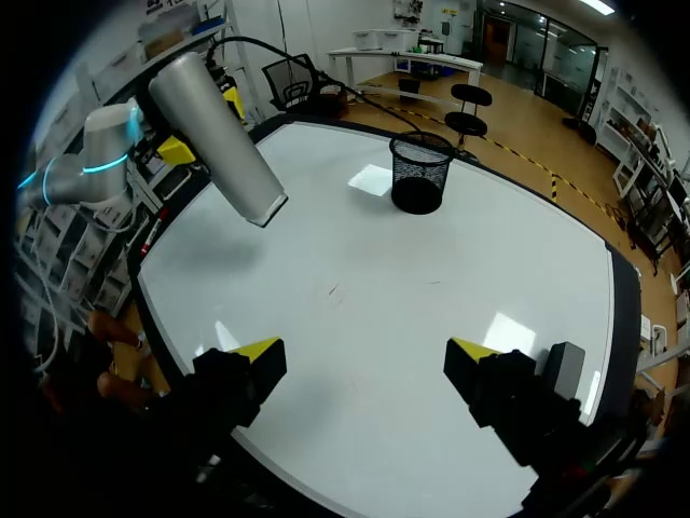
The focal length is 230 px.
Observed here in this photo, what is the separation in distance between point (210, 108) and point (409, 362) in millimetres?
303

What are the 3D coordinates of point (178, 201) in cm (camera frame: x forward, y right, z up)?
(43.3, -47.2, 14.9)

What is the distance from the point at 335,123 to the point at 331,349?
0.529 meters

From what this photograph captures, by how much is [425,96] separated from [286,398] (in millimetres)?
2820

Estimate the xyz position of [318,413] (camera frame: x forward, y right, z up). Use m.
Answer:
(0.203, -0.046, -0.169)

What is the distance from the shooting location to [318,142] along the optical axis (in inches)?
18.24

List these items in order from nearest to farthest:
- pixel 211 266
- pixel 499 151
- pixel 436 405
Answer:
pixel 436 405 → pixel 211 266 → pixel 499 151

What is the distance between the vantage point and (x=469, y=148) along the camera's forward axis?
1.699 m

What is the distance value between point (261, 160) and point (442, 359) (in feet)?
0.908

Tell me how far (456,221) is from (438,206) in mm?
37

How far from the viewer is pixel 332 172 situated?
0.400m

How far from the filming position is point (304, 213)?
0.352 meters

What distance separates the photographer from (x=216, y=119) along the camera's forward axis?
4.88 inches

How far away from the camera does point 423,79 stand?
9.986ft

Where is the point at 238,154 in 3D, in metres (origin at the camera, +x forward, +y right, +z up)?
(0.155, -0.101, 0.087)

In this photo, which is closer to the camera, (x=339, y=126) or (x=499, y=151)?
(x=339, y=126)

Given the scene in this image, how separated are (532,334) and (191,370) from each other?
46.7 centimetres

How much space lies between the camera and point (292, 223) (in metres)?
0.342

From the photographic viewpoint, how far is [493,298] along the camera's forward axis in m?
0.251

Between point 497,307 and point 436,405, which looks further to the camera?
point 497,307

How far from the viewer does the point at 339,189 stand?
37.2 centimetres

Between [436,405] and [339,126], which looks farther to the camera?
[339,126]

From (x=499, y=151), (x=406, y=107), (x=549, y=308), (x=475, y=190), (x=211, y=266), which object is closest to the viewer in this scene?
(x=549, y=308)
